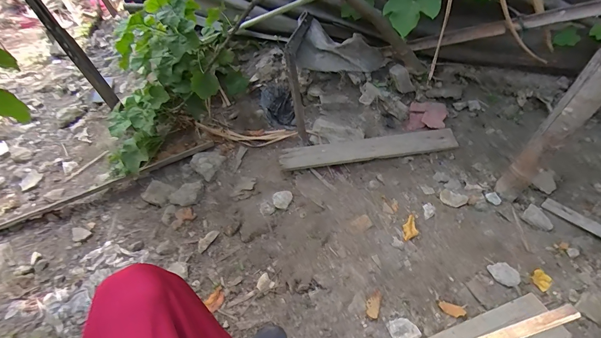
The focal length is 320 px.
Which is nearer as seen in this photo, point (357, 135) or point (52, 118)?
point (357, 135)

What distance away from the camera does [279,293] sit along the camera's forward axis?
88.3 centimetres

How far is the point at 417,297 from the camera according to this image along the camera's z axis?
0.828 meters

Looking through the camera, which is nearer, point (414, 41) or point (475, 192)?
point (475, 192)

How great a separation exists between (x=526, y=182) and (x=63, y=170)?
1710 mm

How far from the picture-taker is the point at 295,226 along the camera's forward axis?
0.990 metres

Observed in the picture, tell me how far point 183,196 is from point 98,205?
349mm

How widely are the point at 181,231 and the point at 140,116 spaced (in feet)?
1.289

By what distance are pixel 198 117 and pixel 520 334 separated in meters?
1.270

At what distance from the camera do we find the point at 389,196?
39.45 inches

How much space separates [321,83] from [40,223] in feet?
3.818

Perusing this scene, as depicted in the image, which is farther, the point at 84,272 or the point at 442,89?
the point at 442,89

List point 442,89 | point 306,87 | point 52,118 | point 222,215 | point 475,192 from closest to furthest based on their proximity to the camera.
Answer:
point 475,192, point 222,215, point 442,89, point 306,87, point 52,118

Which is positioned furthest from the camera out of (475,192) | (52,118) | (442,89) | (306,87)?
(52,118)

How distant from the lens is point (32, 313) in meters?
0.915

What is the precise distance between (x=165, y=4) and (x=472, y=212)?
125.1 cm

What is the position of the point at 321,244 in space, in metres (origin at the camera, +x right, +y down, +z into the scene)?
(0.059, 0.217, 0.928)

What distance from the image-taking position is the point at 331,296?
0.835 meters

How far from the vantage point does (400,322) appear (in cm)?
77.4

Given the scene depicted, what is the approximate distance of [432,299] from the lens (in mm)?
818

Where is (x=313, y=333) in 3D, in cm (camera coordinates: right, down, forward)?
(3.2, 41.1, 80.1)

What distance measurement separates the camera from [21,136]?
63.22 inches

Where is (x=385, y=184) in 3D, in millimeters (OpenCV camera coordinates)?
(271, 50, 1029)
